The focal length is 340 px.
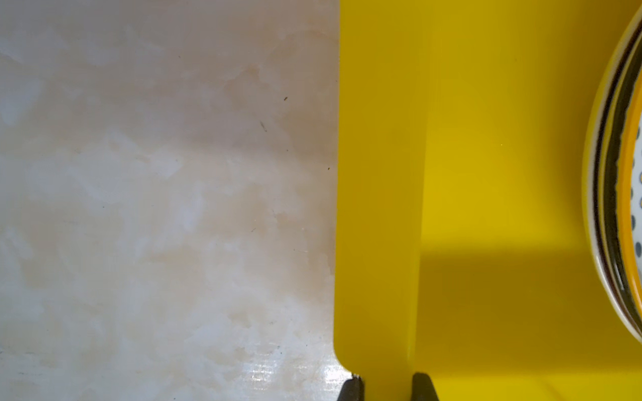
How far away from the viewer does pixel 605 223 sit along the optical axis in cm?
11.2

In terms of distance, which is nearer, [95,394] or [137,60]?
[137,60]

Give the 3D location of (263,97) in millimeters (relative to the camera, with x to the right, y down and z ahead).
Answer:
(-25, -46, 171)

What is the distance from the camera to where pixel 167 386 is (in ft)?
0.630

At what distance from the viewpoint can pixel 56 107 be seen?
0.178m

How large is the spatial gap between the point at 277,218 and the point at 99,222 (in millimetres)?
82

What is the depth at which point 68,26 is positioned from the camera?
0.173m

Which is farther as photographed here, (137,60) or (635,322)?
(137,60)

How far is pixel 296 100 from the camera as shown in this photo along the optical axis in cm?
17.0

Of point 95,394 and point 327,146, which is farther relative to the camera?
point 95,394

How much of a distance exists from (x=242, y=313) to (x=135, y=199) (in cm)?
7.2

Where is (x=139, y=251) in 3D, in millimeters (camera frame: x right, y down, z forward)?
(-86, 23, 184)

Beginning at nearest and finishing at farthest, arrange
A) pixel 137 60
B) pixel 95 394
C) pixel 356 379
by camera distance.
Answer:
pixel 356 379 → pixel 137 60 → pixel 95 394

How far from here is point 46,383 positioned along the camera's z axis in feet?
0.640

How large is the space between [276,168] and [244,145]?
18 millimetres

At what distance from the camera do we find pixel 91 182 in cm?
18.1

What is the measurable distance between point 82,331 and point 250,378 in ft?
0.274

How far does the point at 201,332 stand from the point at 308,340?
5.5cm

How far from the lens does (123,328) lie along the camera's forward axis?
18.9 cm

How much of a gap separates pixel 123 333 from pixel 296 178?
0.113 m

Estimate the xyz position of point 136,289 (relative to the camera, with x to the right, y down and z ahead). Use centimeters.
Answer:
(-8.8, 4.1, 18.6)

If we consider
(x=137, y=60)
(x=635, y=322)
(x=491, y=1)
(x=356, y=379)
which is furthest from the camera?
(x=137, y=60)

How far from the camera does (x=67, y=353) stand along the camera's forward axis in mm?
192
